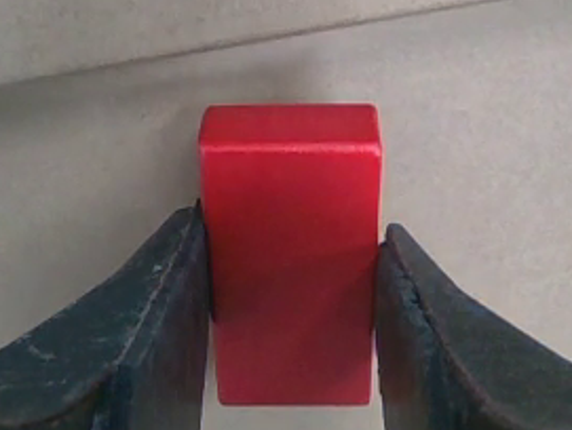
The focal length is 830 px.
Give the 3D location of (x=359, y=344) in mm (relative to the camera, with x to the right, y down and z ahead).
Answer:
(13, 22, 145)

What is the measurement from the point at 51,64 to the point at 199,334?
1.88 inches

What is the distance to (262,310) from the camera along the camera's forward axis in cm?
14.2

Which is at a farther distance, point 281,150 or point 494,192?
point 494,192

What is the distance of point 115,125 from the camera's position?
0.15m

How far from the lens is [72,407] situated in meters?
0.07

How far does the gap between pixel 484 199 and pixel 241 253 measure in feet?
0.21

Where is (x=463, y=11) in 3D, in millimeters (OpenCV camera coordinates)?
(34, -39, 156)

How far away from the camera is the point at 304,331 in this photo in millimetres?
144

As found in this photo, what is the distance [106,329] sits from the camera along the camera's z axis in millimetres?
94

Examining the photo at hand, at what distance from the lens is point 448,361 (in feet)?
0.28

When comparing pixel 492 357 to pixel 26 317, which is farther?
pixel 26 317

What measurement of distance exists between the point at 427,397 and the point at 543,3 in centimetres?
10.0

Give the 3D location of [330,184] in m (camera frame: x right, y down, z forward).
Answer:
(0.007, -0.005, 0.128)

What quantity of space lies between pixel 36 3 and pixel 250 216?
0.05 metres

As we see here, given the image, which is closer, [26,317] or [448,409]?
[448,409]

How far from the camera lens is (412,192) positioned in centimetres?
16.9

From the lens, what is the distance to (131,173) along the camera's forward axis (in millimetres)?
152

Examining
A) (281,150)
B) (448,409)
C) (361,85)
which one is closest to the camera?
(448,409)

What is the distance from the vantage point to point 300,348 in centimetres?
14.6

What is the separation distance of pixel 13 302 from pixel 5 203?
0.02 meters

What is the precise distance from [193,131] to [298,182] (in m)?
0.03

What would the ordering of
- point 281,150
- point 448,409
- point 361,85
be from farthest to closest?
point 361,85
point 281,150
point 448,409
